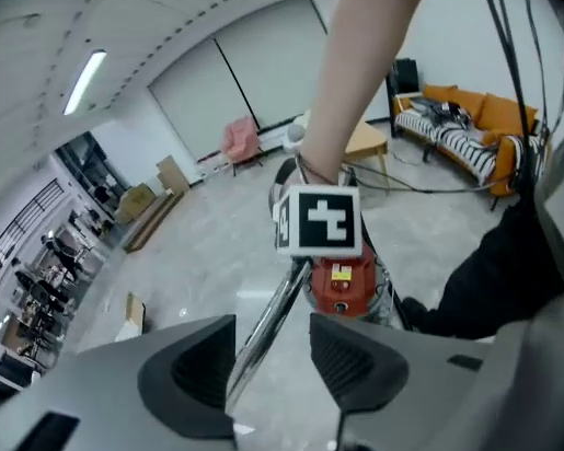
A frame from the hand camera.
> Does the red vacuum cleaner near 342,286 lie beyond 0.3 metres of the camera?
yes
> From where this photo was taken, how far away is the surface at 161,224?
2.75 metres
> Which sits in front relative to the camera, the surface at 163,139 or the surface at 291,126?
the surface at 291,126
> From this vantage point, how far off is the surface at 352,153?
1.07 metres
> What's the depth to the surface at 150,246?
2.25 metres
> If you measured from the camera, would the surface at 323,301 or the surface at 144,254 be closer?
the surface at 323,301
